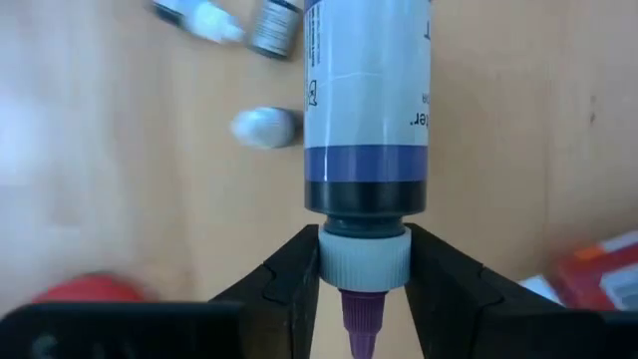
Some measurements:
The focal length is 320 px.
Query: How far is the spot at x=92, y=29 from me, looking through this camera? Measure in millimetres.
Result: about 189 mm
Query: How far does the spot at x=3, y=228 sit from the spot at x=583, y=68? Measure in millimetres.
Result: about 365 mm
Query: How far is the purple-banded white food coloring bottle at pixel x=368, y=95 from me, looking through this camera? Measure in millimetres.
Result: about 78 mm
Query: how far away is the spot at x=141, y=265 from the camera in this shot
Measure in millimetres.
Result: about 206 mm
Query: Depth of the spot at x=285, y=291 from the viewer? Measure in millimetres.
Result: about 63 mm
